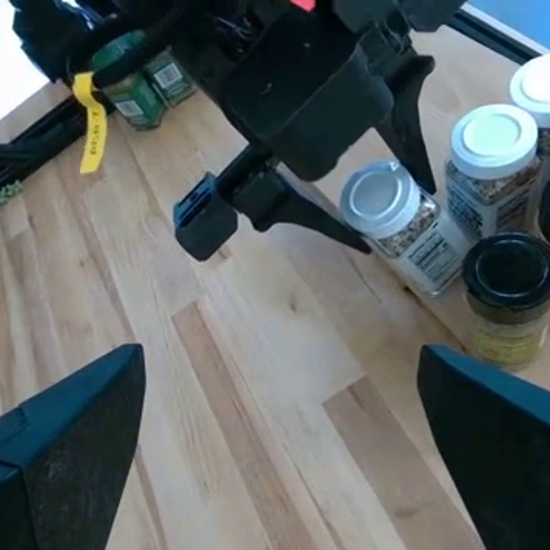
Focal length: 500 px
Q: What direction, left or right, puts the gripper in line with the silver-lidded spice jar near (390,217)?
A: right
Q: Distance the end effector must still advance to draw level with the silver-lidded spice jar near (390,217)? I need it in cm.
A: 17.6
